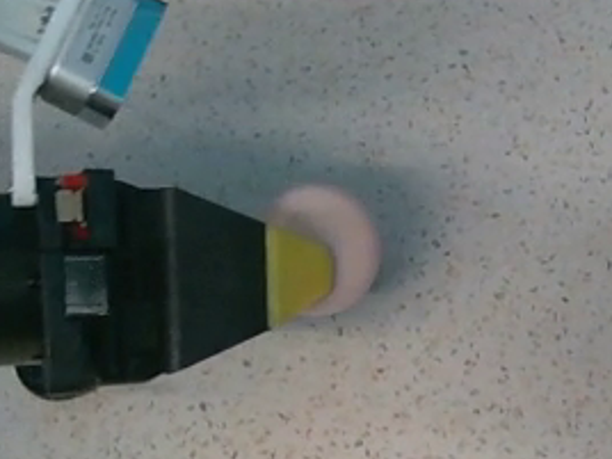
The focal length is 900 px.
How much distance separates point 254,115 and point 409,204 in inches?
4.29

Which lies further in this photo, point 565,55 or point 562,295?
point 565,55

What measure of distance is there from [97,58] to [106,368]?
9.6 centimetres

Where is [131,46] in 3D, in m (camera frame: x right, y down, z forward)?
(-0.053, -0.056, 0.302)

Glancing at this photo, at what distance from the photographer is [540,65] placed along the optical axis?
1.369 ft

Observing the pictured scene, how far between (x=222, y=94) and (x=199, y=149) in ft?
0.11

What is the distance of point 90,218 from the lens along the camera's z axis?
10.94 inches

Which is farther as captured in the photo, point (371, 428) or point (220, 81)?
point (220, 81)

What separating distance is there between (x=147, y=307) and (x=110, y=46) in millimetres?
82

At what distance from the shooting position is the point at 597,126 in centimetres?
38.7

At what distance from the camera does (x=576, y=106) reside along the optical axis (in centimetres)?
39.7

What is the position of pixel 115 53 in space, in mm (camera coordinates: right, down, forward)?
(-58, -54, 299)

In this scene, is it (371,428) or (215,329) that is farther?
(371,428)

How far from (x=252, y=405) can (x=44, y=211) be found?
0.14 meters

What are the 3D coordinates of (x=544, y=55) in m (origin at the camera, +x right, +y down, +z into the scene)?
(0.112, -0.081, 0.419)

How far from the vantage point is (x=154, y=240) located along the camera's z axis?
0.29 m

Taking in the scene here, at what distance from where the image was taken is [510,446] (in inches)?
12.95

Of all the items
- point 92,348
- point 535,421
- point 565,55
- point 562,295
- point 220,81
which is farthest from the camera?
point 220,81

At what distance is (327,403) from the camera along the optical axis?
371mm

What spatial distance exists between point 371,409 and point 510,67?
17.7cm

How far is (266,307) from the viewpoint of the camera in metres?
0.30

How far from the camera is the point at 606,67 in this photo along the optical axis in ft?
1.32

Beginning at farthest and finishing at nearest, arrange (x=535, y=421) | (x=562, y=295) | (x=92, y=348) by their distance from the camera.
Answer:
(x=562, y=295) → (x=535, y=421) → (x=92, y=348)
